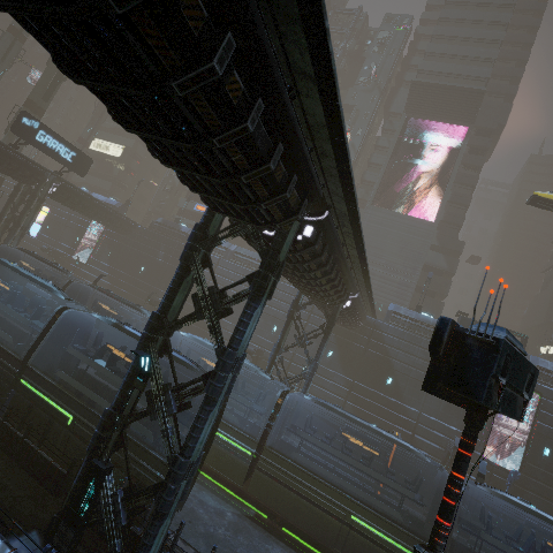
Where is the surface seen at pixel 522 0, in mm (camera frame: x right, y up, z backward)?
(37687, 42401, -54395)

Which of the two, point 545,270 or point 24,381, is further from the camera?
point 545,270

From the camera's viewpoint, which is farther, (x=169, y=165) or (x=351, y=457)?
(x=351, y=457)

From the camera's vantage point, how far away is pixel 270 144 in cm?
714

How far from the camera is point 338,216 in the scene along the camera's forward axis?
12.9 metres

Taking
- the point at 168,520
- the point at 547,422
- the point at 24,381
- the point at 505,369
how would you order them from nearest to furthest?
the point at 505,369, the point at 168,520, the point at 24,381, the point at 547,422

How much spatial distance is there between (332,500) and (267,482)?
307 cm

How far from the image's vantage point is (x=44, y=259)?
2702 cm

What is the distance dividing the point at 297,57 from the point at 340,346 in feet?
106

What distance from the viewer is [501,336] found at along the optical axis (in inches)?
298

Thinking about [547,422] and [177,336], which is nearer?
[177,336]

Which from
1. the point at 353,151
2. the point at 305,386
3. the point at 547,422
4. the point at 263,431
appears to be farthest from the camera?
the point at 353,151

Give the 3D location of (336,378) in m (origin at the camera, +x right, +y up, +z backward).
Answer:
(5.59, -9.30, -35.36)

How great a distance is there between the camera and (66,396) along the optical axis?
14.7m

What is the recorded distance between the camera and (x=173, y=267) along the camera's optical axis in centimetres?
4297

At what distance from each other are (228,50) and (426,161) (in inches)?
2819

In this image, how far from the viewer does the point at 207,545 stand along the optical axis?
1534 centimetres

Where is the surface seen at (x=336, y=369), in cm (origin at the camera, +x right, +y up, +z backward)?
(567, -856, -3577)

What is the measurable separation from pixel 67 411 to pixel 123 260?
33.6 m

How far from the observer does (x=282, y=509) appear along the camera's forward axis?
1813 cm

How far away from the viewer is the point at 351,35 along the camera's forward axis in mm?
60131

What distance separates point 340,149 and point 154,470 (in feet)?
39.5

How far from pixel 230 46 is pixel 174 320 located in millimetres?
8759
